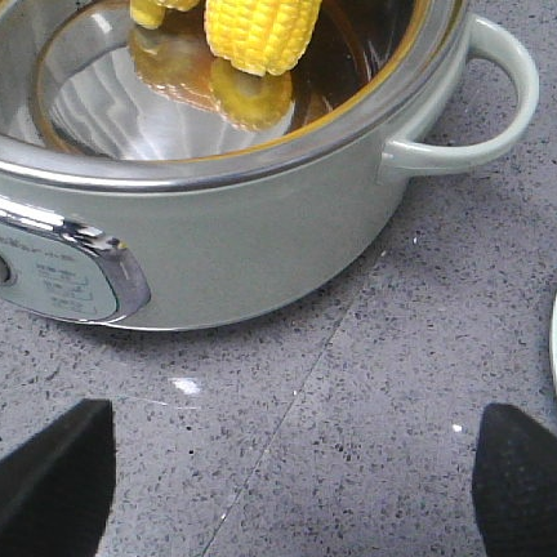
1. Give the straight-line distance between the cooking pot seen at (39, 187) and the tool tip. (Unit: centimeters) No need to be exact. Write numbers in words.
Twelve centimetres.
